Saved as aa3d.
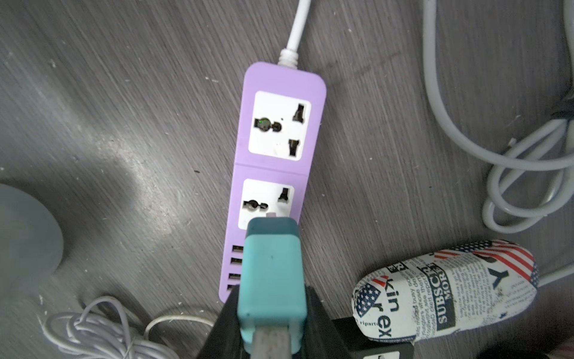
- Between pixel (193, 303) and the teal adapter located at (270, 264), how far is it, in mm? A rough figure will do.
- About 139 millimeters
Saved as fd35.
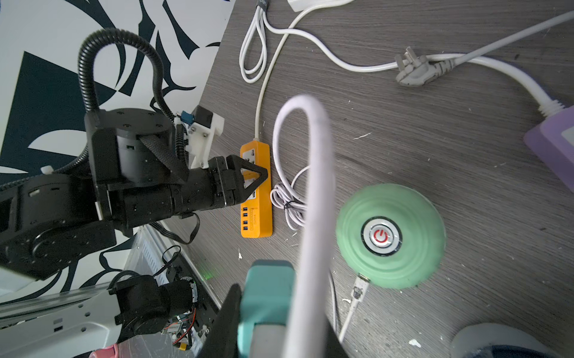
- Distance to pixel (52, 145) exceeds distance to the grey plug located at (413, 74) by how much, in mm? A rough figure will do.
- About 183 millimeters
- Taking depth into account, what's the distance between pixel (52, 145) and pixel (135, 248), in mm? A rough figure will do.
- About 347 millimeters
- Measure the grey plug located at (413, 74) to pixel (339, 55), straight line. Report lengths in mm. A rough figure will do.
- About 124 millimeters
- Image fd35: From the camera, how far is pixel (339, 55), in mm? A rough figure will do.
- About 322 millimeters
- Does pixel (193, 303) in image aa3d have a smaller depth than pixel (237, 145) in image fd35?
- Yes
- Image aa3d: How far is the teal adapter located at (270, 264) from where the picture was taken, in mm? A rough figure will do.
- About 90 millimeters
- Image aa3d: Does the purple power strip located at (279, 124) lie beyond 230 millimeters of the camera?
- No
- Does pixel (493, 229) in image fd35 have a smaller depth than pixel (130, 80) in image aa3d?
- No
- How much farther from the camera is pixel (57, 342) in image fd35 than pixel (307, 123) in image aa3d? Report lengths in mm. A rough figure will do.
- 146 millimeters
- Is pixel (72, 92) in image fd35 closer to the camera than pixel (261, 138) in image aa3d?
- No
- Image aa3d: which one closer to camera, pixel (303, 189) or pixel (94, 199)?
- Pixel (303, 189)
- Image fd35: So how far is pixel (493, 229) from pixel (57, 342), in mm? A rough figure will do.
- About 536 millimeters
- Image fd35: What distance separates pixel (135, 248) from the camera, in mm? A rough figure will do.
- About 636 millimeters
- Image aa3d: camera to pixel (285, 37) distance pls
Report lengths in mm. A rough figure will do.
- About 135 millimeters
